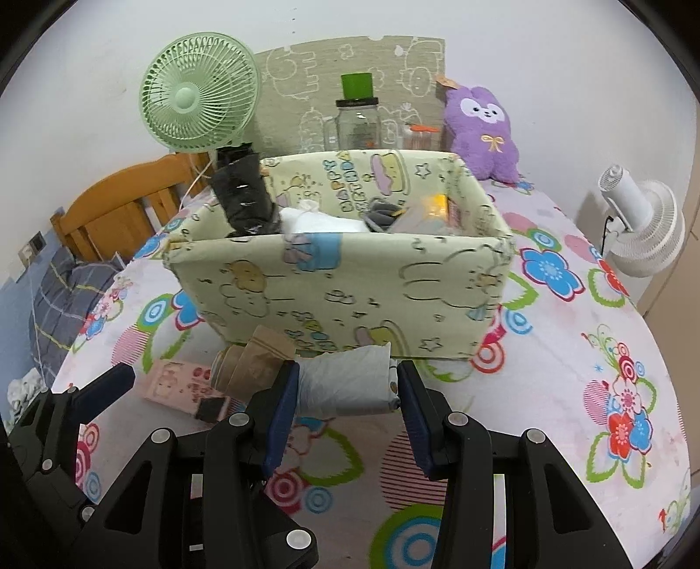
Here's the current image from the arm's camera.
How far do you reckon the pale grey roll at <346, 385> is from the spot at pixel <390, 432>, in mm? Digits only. 63
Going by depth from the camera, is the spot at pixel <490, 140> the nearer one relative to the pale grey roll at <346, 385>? No
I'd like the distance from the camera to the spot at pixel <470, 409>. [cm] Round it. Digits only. 15
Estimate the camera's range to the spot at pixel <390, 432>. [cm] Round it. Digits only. 15
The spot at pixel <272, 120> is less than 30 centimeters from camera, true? No
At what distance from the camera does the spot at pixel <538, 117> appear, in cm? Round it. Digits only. 40
